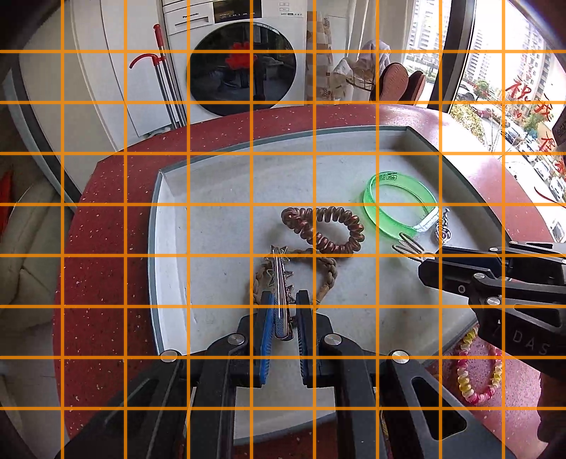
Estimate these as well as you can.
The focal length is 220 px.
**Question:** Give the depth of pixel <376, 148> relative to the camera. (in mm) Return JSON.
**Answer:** {"estimate_mm": 233}

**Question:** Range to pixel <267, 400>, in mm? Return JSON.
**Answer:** {"estimate_mm": 107}

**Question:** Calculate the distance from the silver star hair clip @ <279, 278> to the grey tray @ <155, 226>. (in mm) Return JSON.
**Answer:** {"estimate_mm": 99}

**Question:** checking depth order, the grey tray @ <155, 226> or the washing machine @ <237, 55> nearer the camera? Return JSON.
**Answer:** {"estimate": "grey tray"}

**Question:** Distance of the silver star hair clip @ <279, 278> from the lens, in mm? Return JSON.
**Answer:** {"estimate_mm": 136}

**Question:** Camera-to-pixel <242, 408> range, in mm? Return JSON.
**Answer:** {"estimate_mm": 103}

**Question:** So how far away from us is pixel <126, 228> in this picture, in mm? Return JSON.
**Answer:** {"estimate_mm": 183}

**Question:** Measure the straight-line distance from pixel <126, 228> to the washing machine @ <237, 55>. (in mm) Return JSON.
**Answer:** {"estimate_mm": 913}

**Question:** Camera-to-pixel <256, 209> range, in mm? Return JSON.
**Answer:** {"estimate_mm": 183}

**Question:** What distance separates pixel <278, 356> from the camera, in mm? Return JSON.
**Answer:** {"estimate_mm": 122}

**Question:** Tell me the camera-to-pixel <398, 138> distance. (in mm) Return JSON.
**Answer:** {"estimate_mm": 228}

